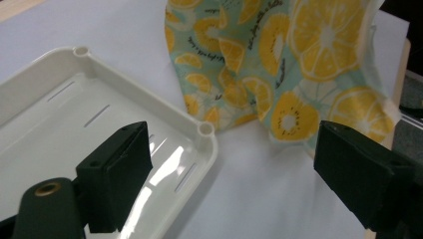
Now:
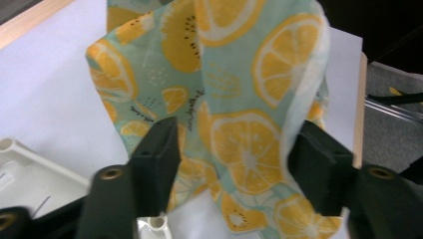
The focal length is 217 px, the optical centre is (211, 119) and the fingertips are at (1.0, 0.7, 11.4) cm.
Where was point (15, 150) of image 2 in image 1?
[90, 57]
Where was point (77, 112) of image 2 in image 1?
[134, 44]
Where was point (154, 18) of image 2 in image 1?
out of view
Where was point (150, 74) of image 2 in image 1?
out of view
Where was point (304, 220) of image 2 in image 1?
[361, 114]
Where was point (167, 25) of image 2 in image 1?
out of view
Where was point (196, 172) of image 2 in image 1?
[241, 102]
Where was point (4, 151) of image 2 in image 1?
[81, 56]
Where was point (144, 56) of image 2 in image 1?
out of view
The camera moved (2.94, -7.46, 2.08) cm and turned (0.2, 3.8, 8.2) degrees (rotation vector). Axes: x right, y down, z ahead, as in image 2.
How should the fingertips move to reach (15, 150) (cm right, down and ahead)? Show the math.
Match in image 1: (90, 57)
Lens distortion: small
With the camera's turn undone = (90, 57) rotated by (-0.2, -3.8, -8.2) degrees = (63, 75)
Disparity in y = 75 − 150 = -75 px
Pixels from centre = 75 − 119 = -44 px
Depth = (focal length × move down − pixels from centre × move ahead) / disparity = (217 × (-7.46) − (-44) × 2.08) / (-75) = (-1618.82 − (-91.52)) / (-75) = -1527.3 / (-75) = 20.4 cm
Right of the camera ≈ -18.6 cm
Down from the camera ≈ 3.0 cm
From the fingertips = (right, down, depth) − fingertips = (-18.6, 3.0, 20.4) − (1.0, 0.7, 11.4) = (-19.6, 2.3, 9.0) cm
Between the fingers? no
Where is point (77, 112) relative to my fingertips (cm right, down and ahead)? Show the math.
Match in image 1: (134, 44)
Lens distortion: small
With the camera's turn undone = (134, 44) rotated by (-0.2, -3.8, -8.2) degrees = (107, 56)
Disparity in y = 56 − 112 = -56 px
Pixels from centre = 56 − 119 = -63 px
Depth = (focal length × move down − pixels from centre × move ahead) / disparity = (217 × (-7.46) − (-63) × 2.08) / (-56) = (-1618.82 − (-131.04)) / (-56) = -1487.78 / (-56) = 26.6 cm
Right of the camera ≈ -16.6 cm
Down from the camera ≈ -1.0 cm
From the fingertips = (right, down, depth) − fingertips = (-16.6, -1.0, 26.6) − (1.0, 0.7, 11.4) = (-17.6, -1.7, 15.2) cm
Between the fingers? no
